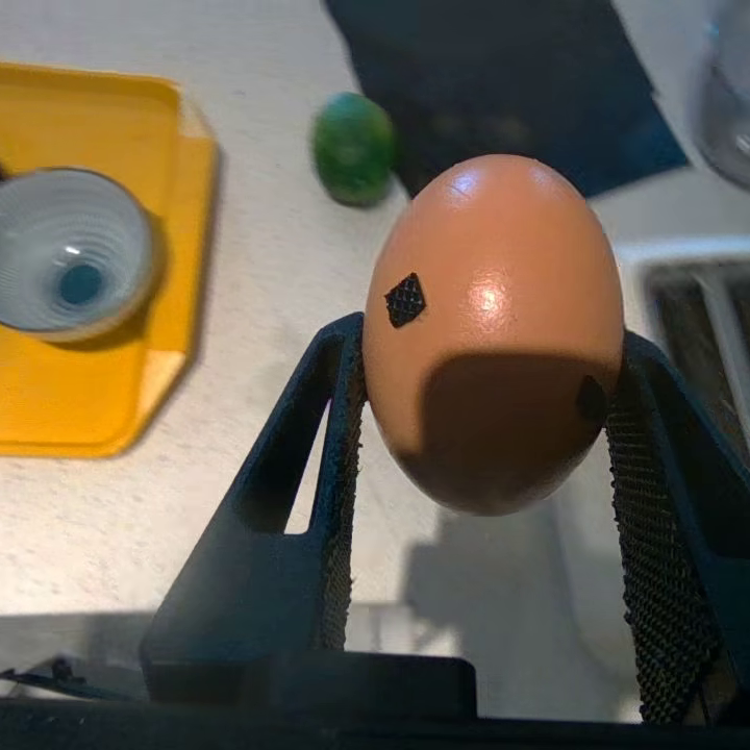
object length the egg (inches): 2.3
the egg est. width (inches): 1.6
